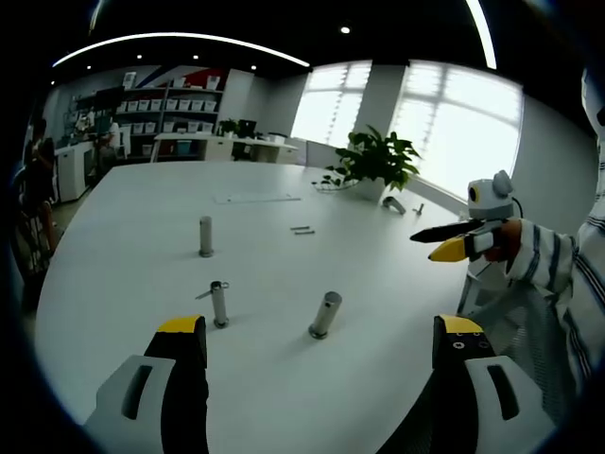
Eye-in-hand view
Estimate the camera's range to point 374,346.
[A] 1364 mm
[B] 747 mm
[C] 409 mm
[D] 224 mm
[D]
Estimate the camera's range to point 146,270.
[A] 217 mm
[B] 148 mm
[A]
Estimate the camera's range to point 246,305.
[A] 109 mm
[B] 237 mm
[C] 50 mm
[B]
